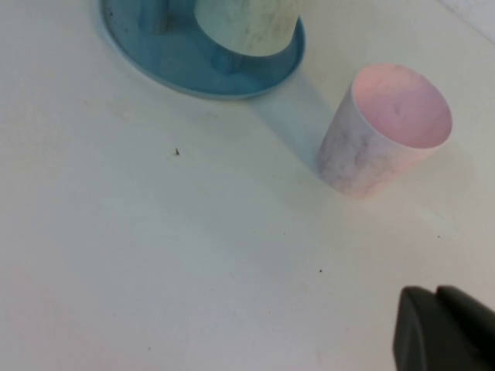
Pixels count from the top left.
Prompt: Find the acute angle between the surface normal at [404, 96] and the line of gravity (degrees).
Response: 80

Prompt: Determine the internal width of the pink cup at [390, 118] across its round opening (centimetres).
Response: 7.5

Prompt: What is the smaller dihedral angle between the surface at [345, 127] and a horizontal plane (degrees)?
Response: 84

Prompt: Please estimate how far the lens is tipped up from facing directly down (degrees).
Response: 36

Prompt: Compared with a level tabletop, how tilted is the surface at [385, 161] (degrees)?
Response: 81

